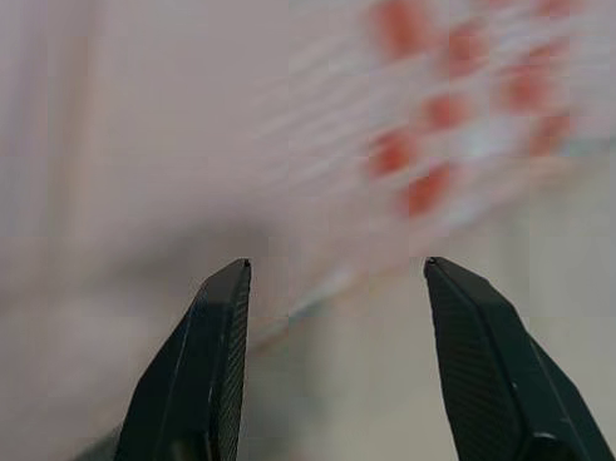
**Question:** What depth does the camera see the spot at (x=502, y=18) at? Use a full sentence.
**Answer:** In camera coordinates, the spot at (x=502, y=18) has a depth of 23.6 cm.

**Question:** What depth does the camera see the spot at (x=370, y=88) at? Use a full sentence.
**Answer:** In camera coordinates, the spot at (x=370, y=88) has a depth of 20.8 cm.

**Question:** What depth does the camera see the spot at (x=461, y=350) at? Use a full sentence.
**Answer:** In camera coordinates, the spot at (x=461, y=350) has a depth of 9.0 cm.

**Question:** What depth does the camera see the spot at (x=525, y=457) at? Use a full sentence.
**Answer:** In camera coordinates, the spot at (x=525, y=457) has a depth of 7.0 cm.

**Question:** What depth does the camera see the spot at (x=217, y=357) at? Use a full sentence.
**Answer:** In camera coordinates, the spot at (x=217, y=357) has a depth of 7.8 cm.

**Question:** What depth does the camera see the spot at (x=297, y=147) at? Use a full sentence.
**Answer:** In camera coordinates, the spot at (x=297, y=147) has a depth of 19.7 cm.

